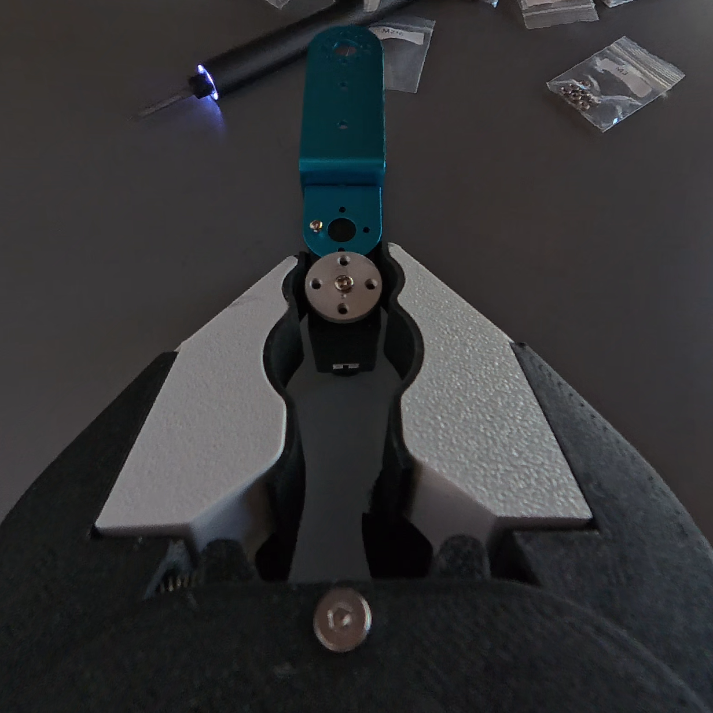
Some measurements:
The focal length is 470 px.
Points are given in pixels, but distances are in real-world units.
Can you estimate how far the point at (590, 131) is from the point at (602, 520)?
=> 21.2 cm.
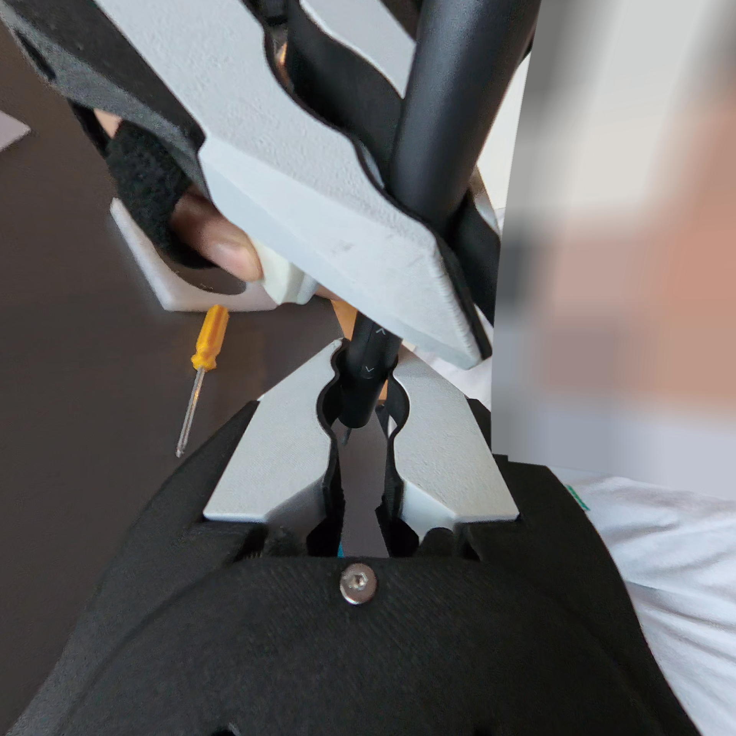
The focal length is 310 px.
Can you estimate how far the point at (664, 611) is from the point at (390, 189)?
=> 32.1 cm.
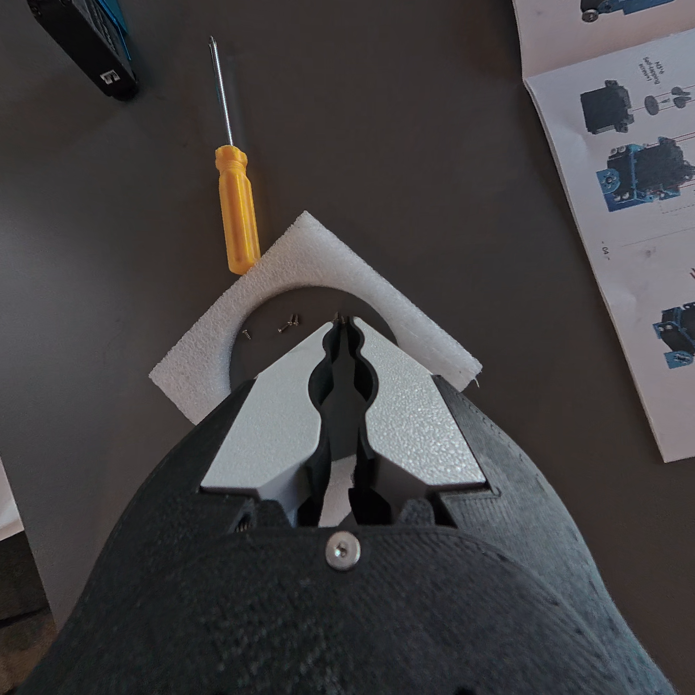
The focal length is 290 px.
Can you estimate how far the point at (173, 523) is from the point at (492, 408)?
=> 13.8 cm.
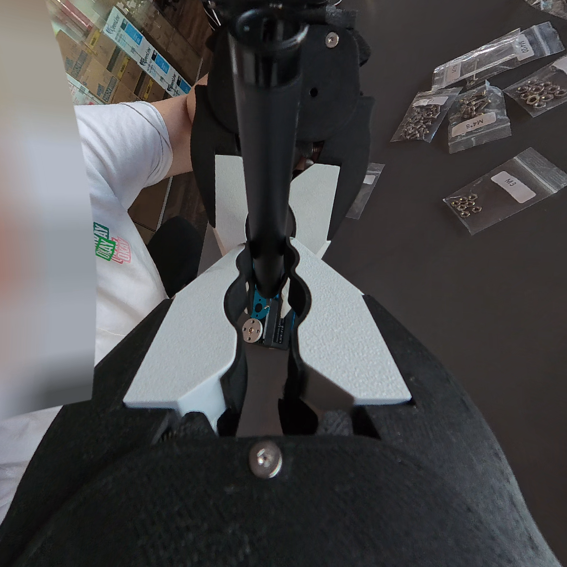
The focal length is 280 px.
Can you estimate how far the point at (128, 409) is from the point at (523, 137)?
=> 30.0 cm.
